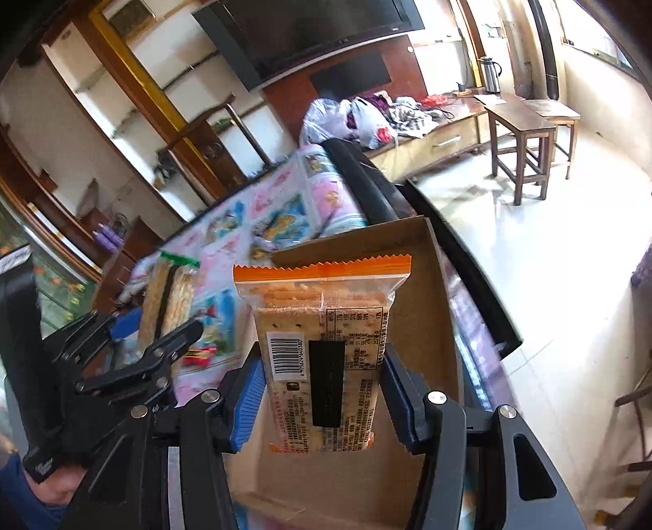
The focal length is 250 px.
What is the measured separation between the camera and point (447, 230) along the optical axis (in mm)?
355

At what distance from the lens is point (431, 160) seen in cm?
141.4

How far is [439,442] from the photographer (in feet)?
0.170

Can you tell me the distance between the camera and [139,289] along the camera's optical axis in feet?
1.751

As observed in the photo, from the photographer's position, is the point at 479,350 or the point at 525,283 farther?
the point at 525,283

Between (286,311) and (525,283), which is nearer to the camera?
(286,311)

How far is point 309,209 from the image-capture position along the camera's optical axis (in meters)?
0.426

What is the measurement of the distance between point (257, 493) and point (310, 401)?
21.4cm

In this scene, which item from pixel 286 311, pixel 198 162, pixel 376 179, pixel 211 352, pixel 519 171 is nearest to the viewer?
pixel 286 311

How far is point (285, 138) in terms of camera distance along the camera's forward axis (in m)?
1.542

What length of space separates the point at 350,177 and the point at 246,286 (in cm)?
40.4

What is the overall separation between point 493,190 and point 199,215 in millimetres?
1511

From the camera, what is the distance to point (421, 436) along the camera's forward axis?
59 mm

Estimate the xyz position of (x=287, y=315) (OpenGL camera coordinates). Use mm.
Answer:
(-15, -19, -94)

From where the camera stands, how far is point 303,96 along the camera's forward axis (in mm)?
1354

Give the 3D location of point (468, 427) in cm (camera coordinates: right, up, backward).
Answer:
(4.7, -5.1, -6.0)

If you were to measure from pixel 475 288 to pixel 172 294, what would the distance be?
1.094ft

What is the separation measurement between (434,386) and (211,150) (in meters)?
1.246

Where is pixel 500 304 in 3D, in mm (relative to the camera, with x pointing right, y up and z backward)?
(217, -45, -258)

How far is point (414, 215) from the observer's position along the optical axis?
0.351 meters

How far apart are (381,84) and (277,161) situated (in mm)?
926

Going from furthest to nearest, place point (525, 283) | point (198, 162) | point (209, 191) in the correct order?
point (209, 191)
point (198, 162)
point (525, 283)

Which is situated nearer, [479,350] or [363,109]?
[479,350]
